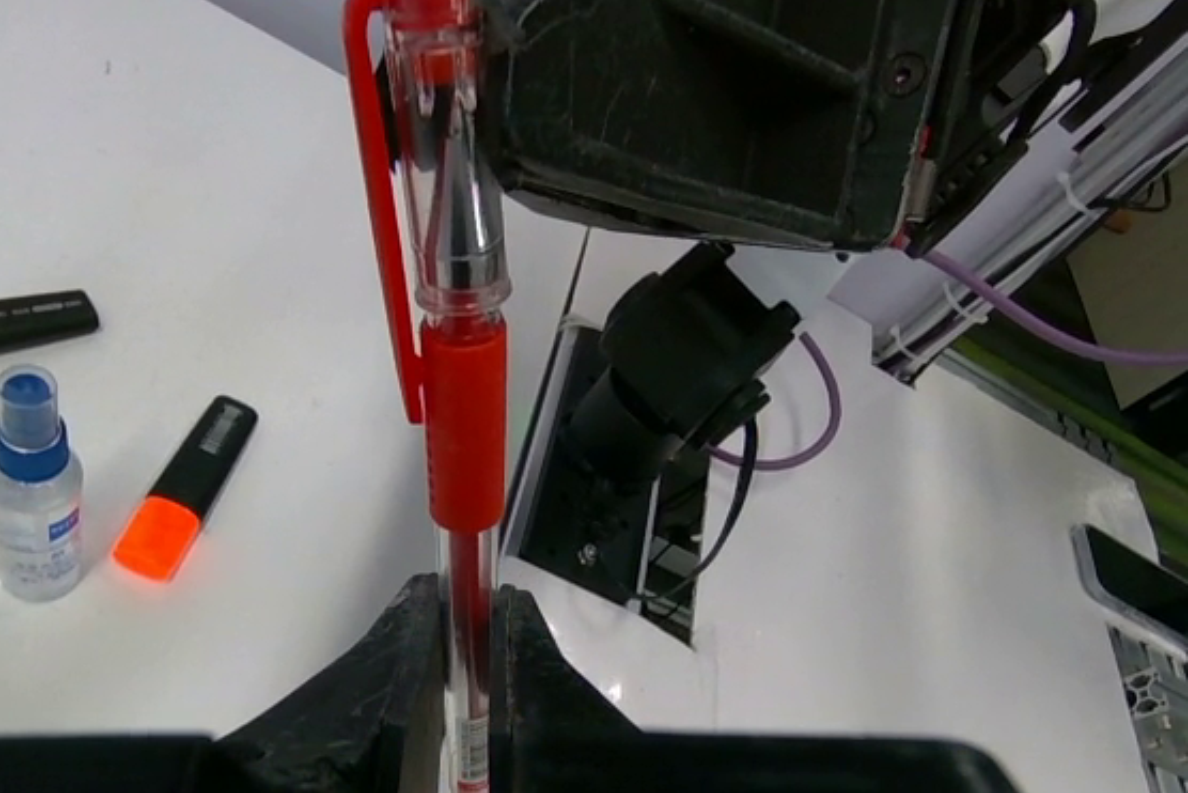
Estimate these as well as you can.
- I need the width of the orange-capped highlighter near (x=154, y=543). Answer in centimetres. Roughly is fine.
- About 3 cm.
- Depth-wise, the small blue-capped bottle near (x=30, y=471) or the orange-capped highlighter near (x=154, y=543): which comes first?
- That would be the small blue-capped bottle.
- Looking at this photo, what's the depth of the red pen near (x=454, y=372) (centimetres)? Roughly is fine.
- About 10 cm.
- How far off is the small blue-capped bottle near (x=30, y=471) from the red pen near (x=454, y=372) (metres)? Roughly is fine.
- Looks like 0.24 m.
